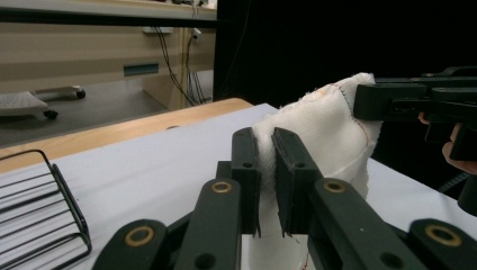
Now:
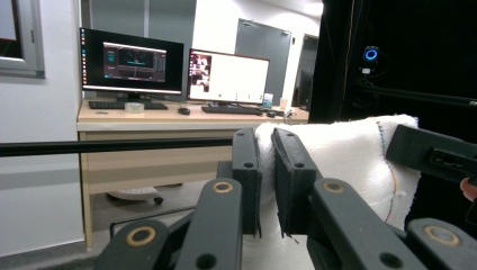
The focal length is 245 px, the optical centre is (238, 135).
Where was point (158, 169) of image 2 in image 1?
[25, 68]
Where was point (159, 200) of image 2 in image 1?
[51, 115]
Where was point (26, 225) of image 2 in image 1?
out of view
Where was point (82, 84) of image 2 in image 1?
out of view
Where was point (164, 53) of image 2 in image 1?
out of view
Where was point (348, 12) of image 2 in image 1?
out of view
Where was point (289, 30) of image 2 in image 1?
out of view
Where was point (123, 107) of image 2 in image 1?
out of view
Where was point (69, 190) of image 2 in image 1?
out of view
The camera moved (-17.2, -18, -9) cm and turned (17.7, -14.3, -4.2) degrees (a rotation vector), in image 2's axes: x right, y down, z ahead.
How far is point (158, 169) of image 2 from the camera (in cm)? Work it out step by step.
Match in image 1: (25, 68)
Lens distortion: small
Corrected for the turn = (25, 68) rotated by (-17.7, 14.3, 4.2) degrees = (122, 139)
Disparity in x = 122 - 158 = -36 px
Pixels from centre = 122 - 238 = -116 px
Depth = (focal length * move right - pixels from centre * move ahead) / disparity = (245 * (-17.2) - (-116) * (-9)) / (-36) = (-4214 - 1044) / (-36) = -5258 / (-36) = 146.1 cm
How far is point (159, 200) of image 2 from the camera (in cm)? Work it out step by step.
Match in image 1: (51, 115)
Lens distortion: small
Corrected for the turn = (51, 115) rotated by (-17.7, 14.3, 4.2) degrees = (131, 179)
Disparity in x = 131 - 159 = -28 px
Pixels from centre = 131 - 238 = -107 px
Depth = (focal length * move right - pixels from centre * move ahead) / disparity = (245 * (-17.2) - (-107) * (-9)) / (-28) = (-4214 - 963) / (-28) = -5177 / (-28) = 184.9 cm
